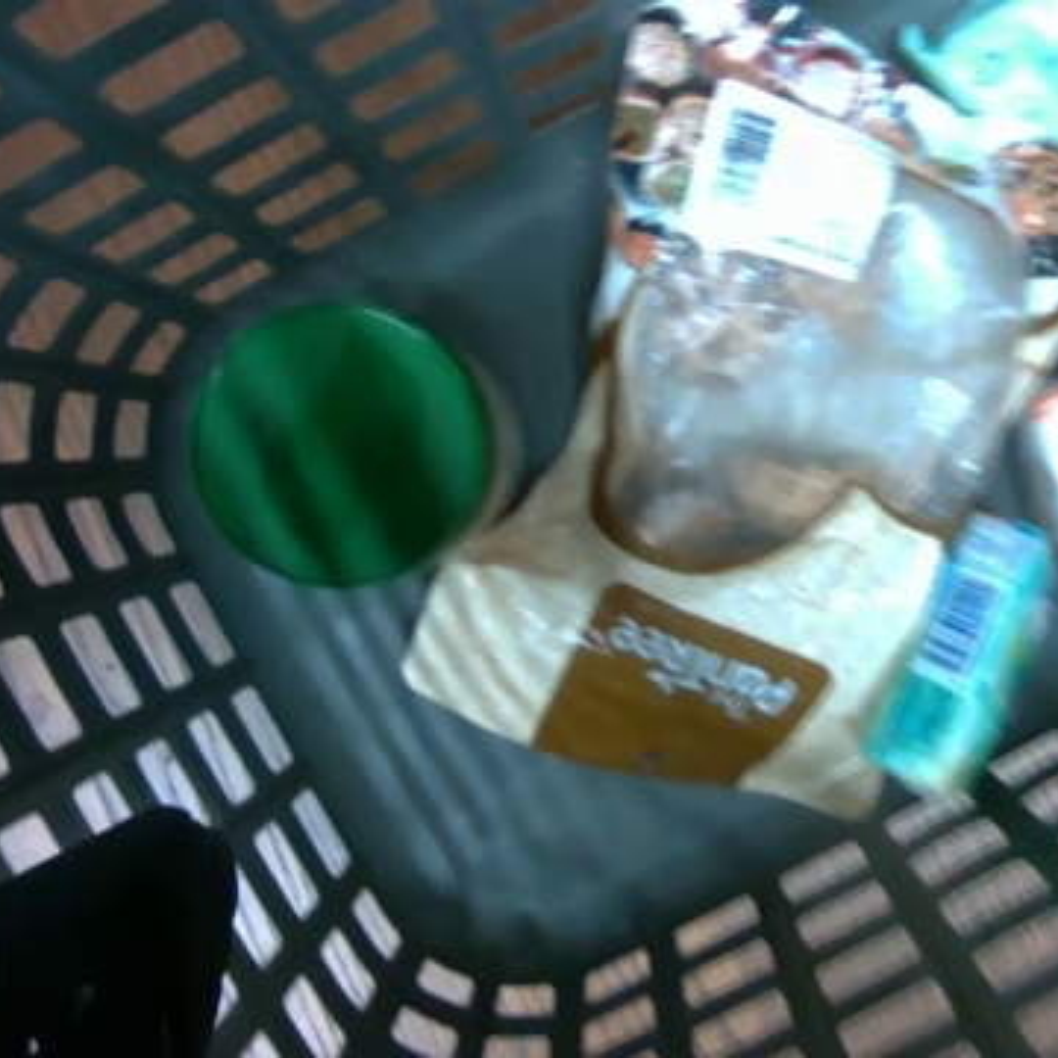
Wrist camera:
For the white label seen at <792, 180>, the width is 0.037 m.
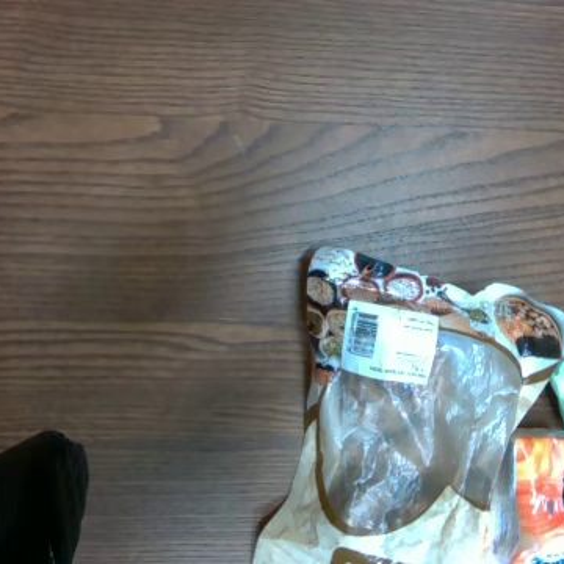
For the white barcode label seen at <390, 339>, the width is 0.048 m.
